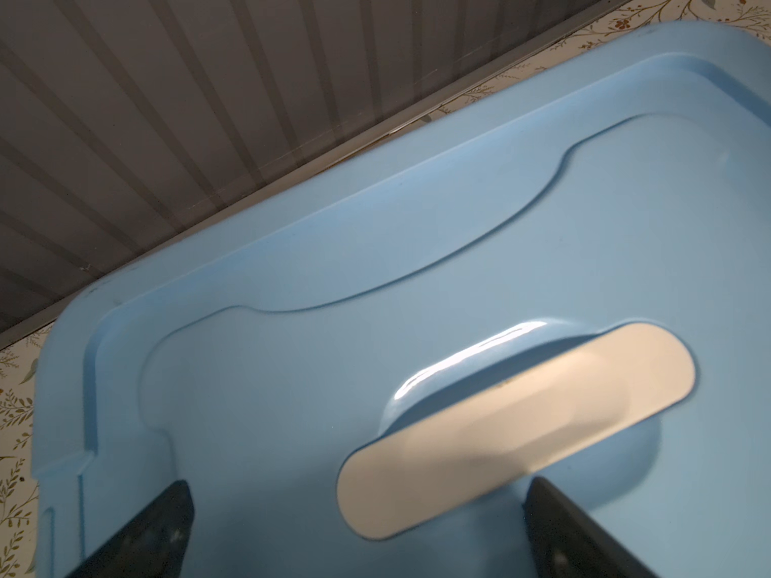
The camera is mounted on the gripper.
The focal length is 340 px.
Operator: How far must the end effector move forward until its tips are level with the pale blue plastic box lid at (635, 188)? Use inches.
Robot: Estimated 2.8 inches.
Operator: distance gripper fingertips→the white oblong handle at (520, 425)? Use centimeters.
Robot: The gap is 5.4 centimeters.
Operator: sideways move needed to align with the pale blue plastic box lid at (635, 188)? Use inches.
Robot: For the pale blue plastic box lid at (635, 188): 4.2 inches right.
